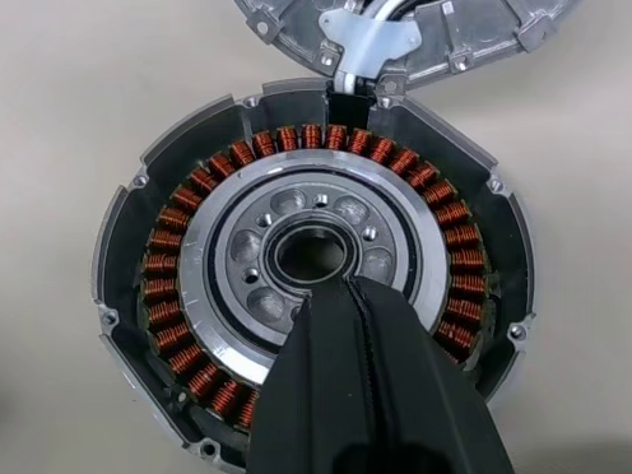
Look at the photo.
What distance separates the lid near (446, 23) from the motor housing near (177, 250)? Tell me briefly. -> The distance is about 0.085 m.
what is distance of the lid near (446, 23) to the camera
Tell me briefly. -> About 0.124 m from the camera.
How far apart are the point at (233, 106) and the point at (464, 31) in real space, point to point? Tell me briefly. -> I get 0.060 m.
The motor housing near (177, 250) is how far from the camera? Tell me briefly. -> 0.110 m.
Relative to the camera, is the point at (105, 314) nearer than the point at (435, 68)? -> Yes.
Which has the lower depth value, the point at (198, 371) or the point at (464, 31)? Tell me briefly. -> That would be the point at (198, 371).
